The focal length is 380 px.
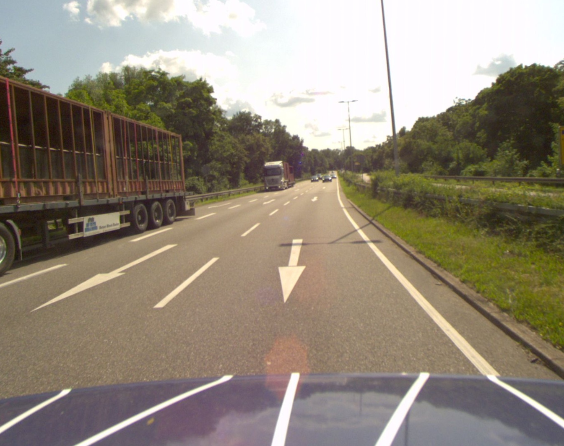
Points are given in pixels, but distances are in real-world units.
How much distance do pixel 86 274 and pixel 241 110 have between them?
227 ft

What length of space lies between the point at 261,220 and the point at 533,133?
5600 centimetres

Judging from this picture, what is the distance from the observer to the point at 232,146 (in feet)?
165

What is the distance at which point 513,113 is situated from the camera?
6086 cm

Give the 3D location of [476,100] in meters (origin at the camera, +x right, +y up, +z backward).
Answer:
(39.29, 24.74, -73.50)

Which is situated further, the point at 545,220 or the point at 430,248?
the point at 430,248

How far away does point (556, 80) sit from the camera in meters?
55.0

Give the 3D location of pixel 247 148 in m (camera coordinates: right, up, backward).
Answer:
(-5.89, 12.79, -64.49)

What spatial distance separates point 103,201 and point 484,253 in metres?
9.70

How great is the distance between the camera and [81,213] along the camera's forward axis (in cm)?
1085

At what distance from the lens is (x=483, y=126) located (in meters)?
60.6

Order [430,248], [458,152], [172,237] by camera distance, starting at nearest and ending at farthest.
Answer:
[430,248]
[172,237]
[458,152]

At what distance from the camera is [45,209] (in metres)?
8.80

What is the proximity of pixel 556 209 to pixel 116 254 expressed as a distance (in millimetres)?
9646

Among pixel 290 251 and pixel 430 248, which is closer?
pixel 430 248

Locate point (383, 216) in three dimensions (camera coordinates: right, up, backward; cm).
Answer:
(349, 25, -1303)

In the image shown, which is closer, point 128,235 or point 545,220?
point 545,220

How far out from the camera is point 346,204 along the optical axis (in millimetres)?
21312

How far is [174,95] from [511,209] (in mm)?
38246

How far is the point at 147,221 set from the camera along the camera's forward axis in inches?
542

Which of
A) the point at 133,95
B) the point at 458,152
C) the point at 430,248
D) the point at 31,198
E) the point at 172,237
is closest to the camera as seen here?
the point at 430,248

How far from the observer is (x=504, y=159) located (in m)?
39.0

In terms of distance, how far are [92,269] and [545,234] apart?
335 inches
